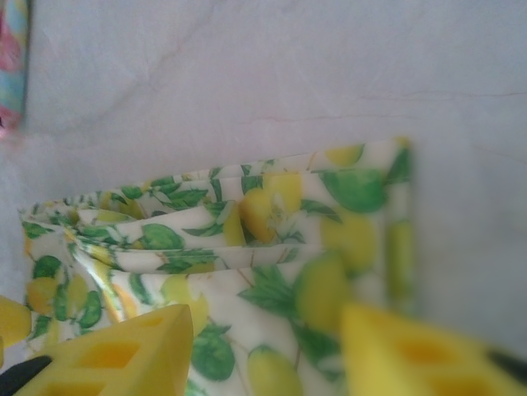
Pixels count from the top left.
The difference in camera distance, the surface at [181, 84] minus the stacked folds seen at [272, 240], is 5cm.
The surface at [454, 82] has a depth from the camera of 10cm.
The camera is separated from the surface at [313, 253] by 10cm.
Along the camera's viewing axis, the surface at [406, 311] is 10cm out.
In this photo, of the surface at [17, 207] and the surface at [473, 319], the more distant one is the surface at [17, 207].
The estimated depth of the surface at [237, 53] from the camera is 15cm.
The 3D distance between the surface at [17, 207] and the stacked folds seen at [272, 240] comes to 27cm.
